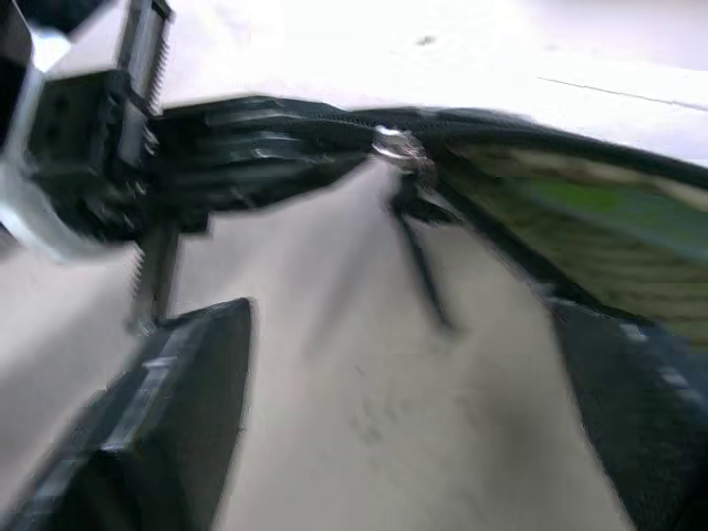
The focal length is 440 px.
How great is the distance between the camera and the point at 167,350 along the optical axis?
69mm

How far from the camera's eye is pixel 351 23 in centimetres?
30.7

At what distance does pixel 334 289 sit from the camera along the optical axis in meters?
0.211

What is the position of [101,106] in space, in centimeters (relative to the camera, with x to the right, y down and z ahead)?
(-7.3, -4.7, 12.6)

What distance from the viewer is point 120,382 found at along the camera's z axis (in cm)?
6.3

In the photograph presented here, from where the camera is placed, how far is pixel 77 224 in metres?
0.138

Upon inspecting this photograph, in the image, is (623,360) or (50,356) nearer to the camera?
(623,360)

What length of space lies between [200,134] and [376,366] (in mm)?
115

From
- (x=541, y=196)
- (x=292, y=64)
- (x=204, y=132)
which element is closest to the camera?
(x=541, y=196)

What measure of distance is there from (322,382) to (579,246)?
0.405 feet

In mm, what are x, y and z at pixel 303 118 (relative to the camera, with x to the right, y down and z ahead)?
(-13, -43, 126)

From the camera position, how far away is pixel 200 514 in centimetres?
6.7

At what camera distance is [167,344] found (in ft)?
0.233

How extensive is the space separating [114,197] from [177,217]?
0.95 inches

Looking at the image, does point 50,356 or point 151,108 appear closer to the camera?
point 151,108

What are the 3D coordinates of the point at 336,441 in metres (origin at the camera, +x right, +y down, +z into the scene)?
(-0.005, 0.072, 0.178)

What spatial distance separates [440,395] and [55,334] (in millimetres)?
255

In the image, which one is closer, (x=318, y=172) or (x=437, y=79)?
(x=318, y=172)

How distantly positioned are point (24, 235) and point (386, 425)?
143 millimetres

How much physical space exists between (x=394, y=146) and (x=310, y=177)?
29 mm

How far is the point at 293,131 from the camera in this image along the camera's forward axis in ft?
0.423

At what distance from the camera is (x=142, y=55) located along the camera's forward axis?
0.143m

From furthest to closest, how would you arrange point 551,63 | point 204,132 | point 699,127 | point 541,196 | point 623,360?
point 551,63, point 699,127, point 204,132, point 541,196, point 623,360
